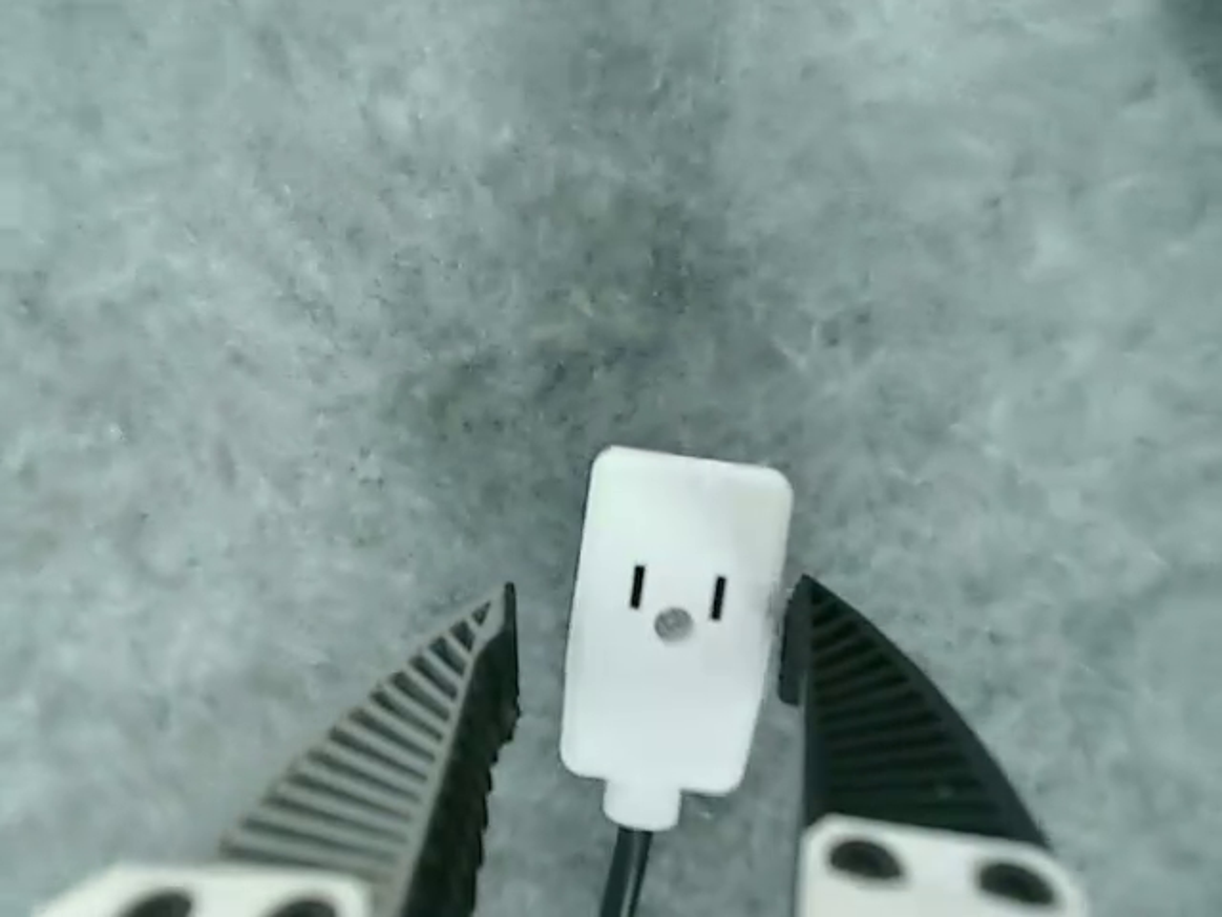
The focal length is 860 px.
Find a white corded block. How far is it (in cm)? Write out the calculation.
Pixel: (673, 625)
Edges: (643, 830), (695, 459)
Size in pixels = √((695 − 643)² + (830 − 459)²) = 375 px
Real size ≈ 5.6 cm
Distance = focal length × real size ÷ size in pixels = 860 × 5.6 ÷ 375 = 12.8 cm
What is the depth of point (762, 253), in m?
0.125
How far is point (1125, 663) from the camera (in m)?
0.136
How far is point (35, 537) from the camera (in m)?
0.134
